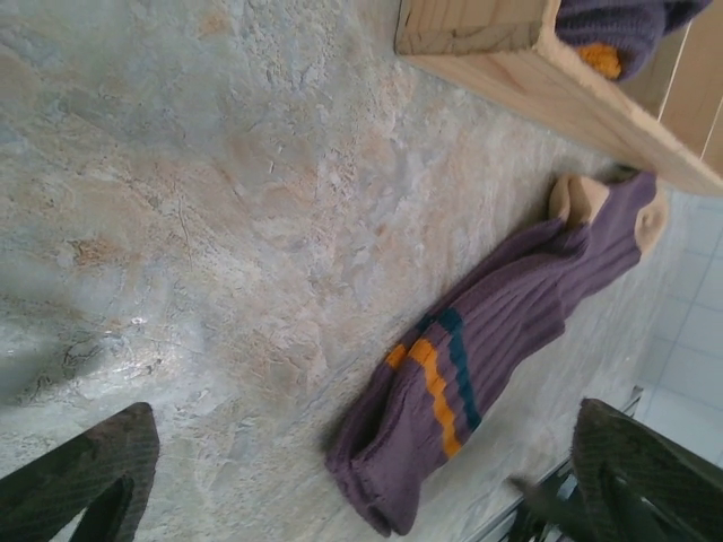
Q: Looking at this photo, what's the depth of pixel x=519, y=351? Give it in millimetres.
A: I'd say 259 mm.
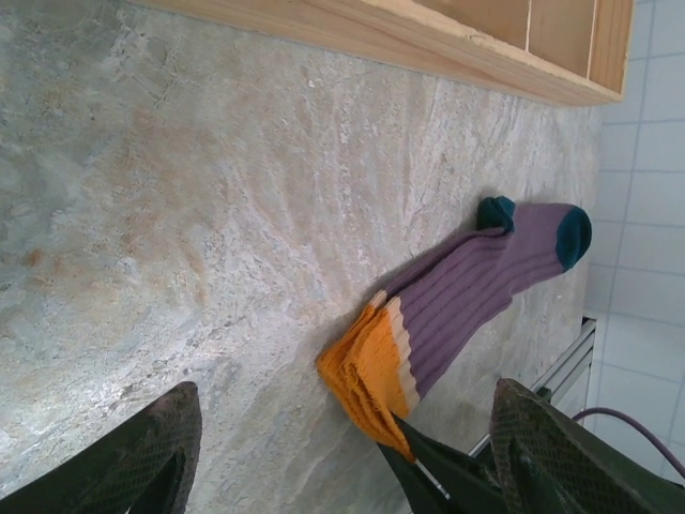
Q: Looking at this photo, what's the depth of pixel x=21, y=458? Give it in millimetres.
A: I'd say 125 mm.
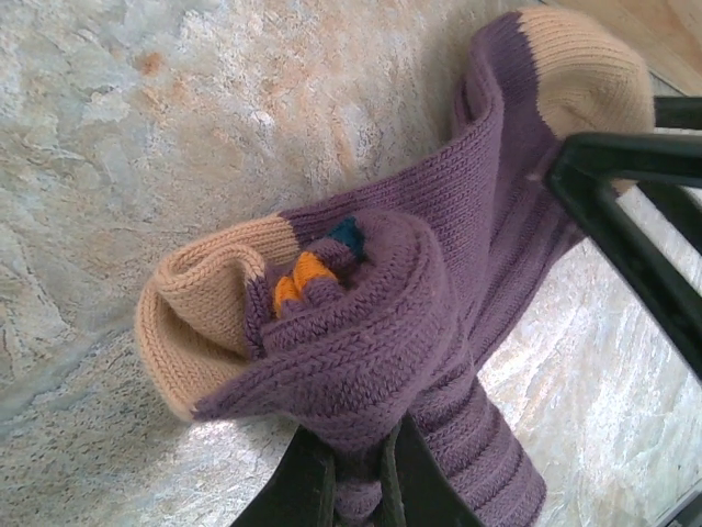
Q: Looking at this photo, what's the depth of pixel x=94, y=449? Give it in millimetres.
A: I'd say 88 mm.
